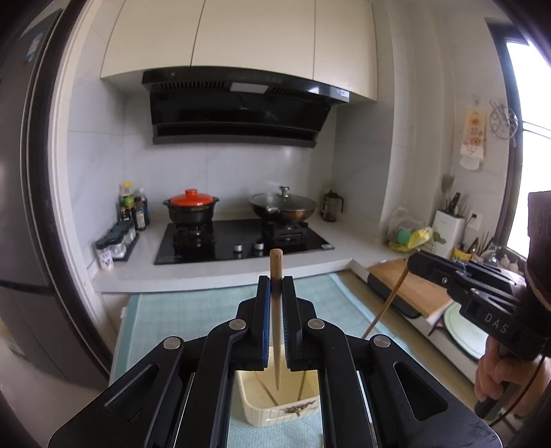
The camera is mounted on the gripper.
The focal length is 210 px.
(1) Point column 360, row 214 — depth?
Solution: 1.077 m.
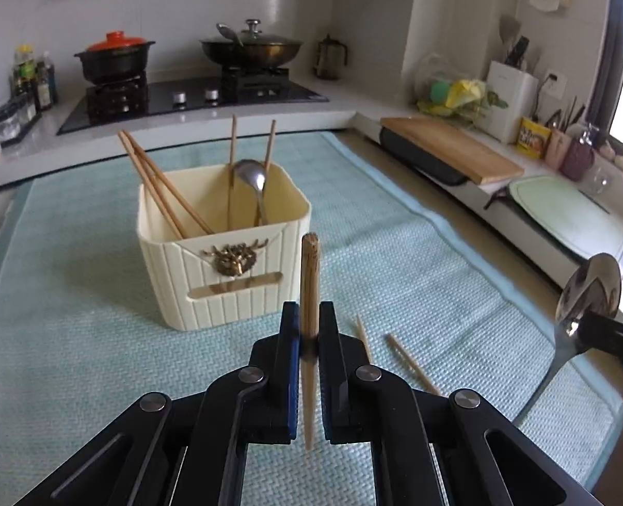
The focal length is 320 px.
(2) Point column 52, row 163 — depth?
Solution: 0.496 m.
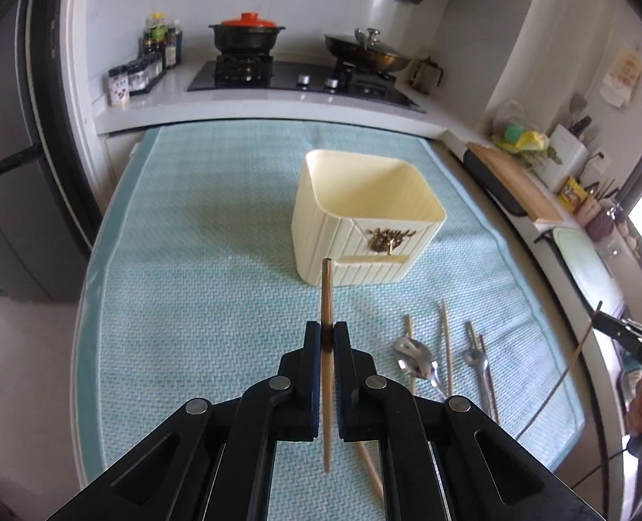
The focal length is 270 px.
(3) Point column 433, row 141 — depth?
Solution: 0.740 m.
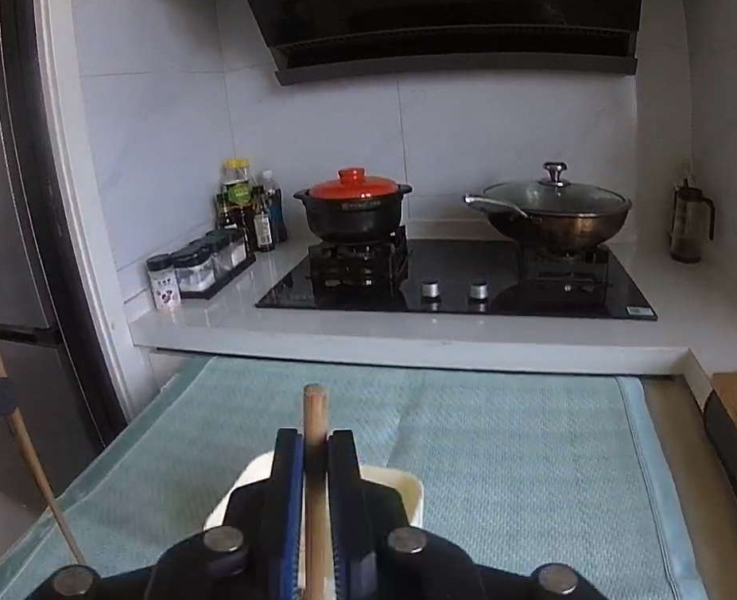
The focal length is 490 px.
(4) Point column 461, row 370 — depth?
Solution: 0.741 m.
